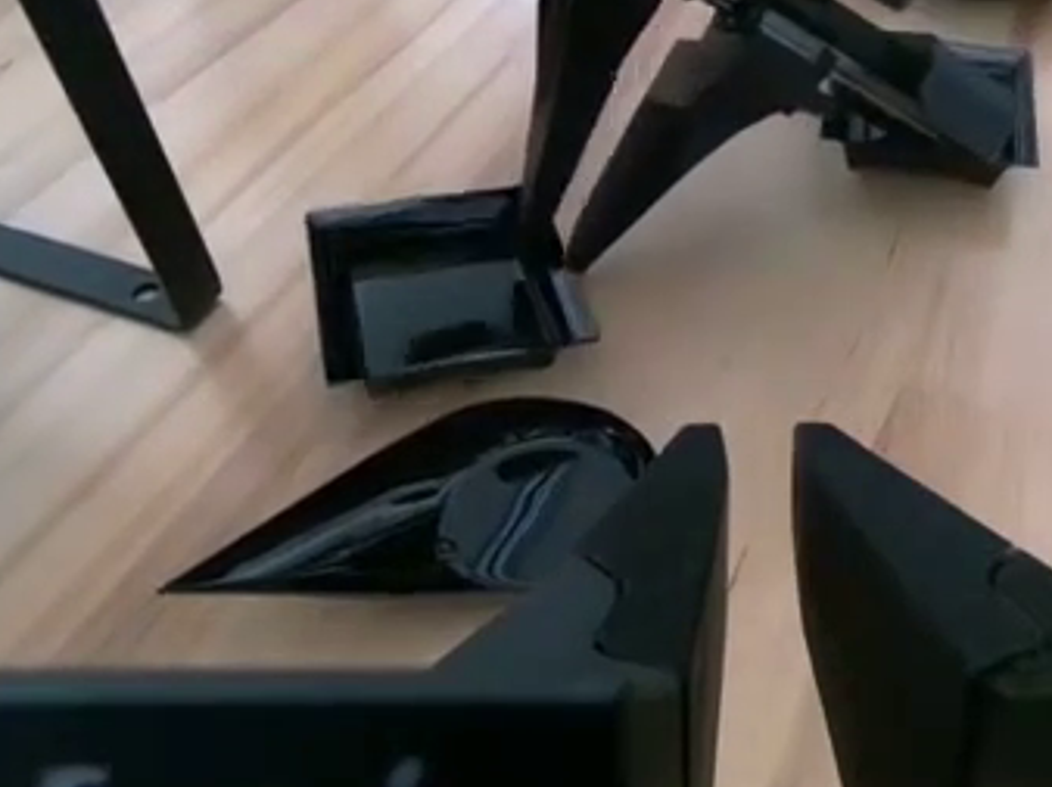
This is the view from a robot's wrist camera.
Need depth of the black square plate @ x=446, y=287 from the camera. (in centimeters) Roughly 25.6 centimeters from the viewpoint.
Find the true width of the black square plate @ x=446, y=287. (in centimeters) I'd estimate 6.1 centimeters.
